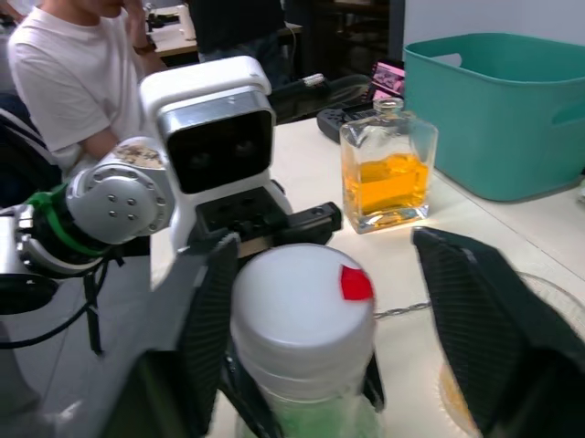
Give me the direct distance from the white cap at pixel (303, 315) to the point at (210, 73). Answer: 9.0 cm
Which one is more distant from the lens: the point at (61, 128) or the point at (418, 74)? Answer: the point at (61, 128)
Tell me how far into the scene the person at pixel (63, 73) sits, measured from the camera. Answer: 82.0 cm
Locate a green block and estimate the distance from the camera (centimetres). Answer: This image doesn't seem to have a green block in it.
